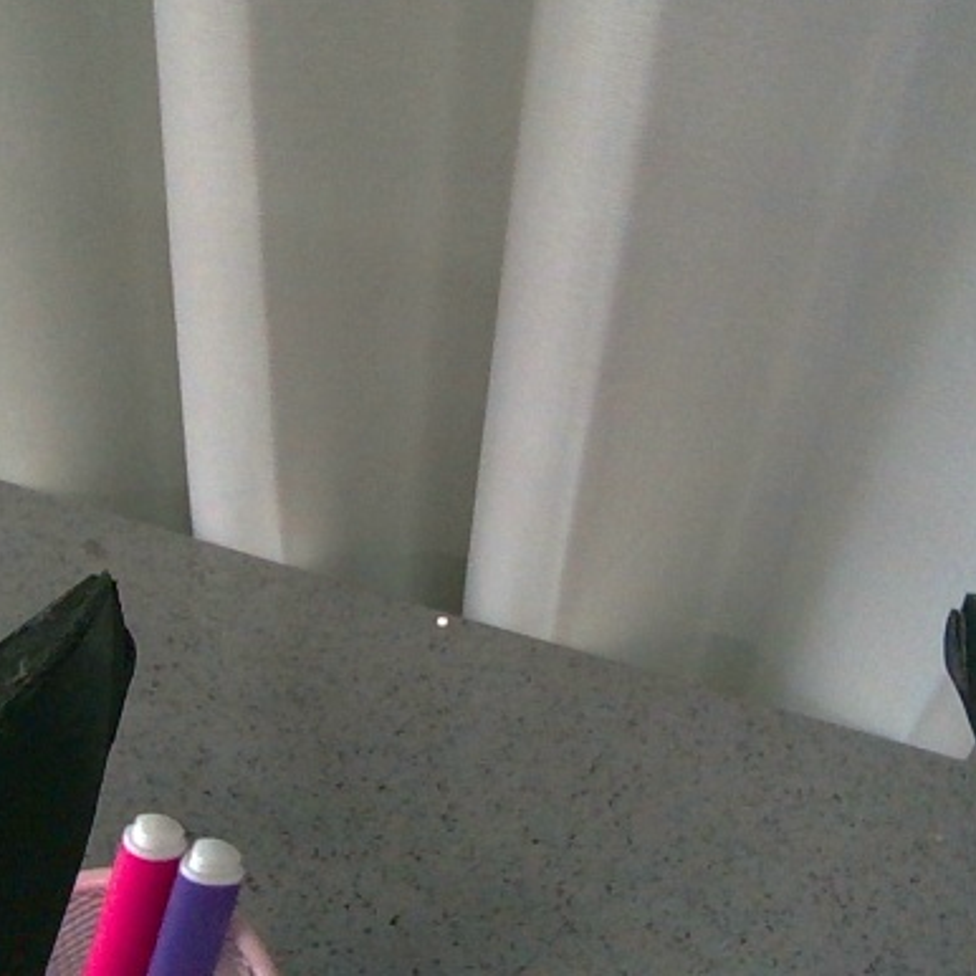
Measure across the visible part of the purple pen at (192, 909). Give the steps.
True size ≈ 1.4 cm
Edges: (170, 903), (228, 921)
Apparent size = √((228 - 170)² + (921 - 903)²) = 61 px
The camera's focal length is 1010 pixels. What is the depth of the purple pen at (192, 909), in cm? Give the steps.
Depth = focal length × true size / apparent size = 1010 × 1.4 / 61 = 23.2 cm
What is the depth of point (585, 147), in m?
0.333
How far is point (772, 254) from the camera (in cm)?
37.3
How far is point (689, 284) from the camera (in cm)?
36.7
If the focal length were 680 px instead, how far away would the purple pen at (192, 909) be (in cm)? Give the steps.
Depth = focal length × true size / apparent size = 680 × 1.4 / 61 = 15.6 cm
